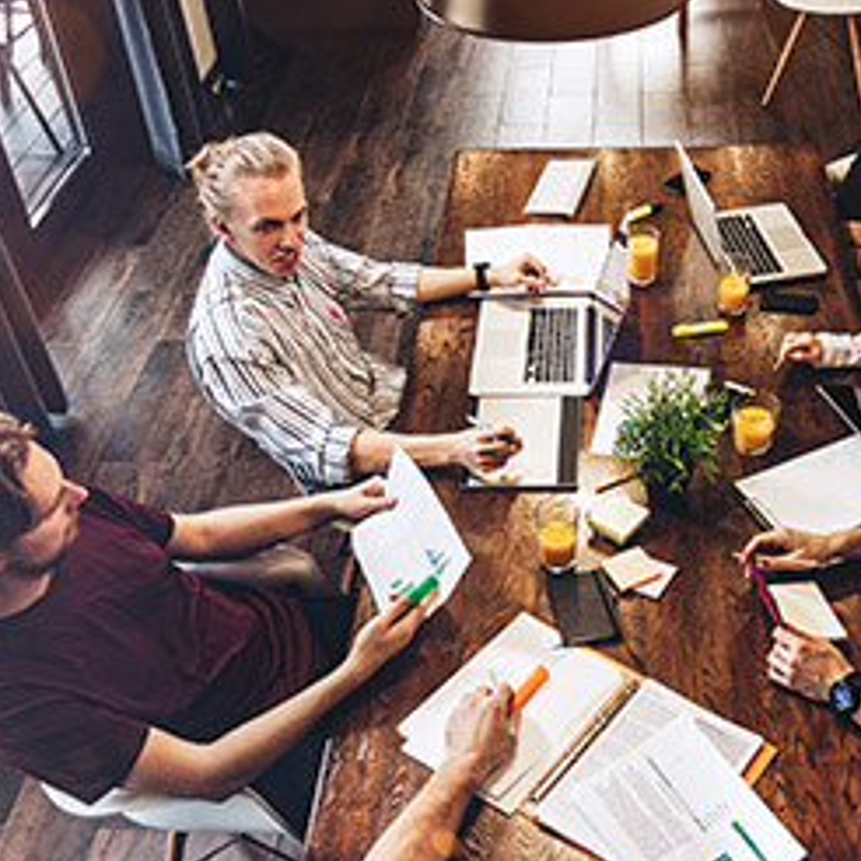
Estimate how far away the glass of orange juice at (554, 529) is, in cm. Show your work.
Edge pixels: (556, 494), (556, 574)
Real span ≈ 15.1 cm
Apparent span = 574 - 494 = 80 px
Focal length ≈ 1170 px
Depth = focal length · real span / apparent span = 1170 · 15.1 / 80 = 220.8 cm
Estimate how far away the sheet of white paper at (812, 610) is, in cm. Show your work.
Edge pixels: (768, 584), (846, 636)
Real span ≈ 17.3 cm
Apparent span = √((846 - 768)² + (636 - 584)²) = 94 px
Depth = focal length · real span / apparent span = 1170 · 17.3 / 94 = 215.3 cm
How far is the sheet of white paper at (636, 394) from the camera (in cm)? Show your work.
Edge pixels: (589, 452), (708, 368)
Real span ≈ 32.6 cm
Apparent span = √((708 - 589)² + (452 - 368)²) = 146 px
Depth = focal length · real span / apparent span = 1170 · 32.6 / 146 = 261.2 cm
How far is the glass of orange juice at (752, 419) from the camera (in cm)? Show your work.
Edge pixels: (758, 390), (758, 457)
Real span ≈ 14.0 cm
Apparent span = 457 - 390 = 67 px
Depth = focal length · real span / apparent span = 1170 · 14.0 / 67 = 244.5 cm
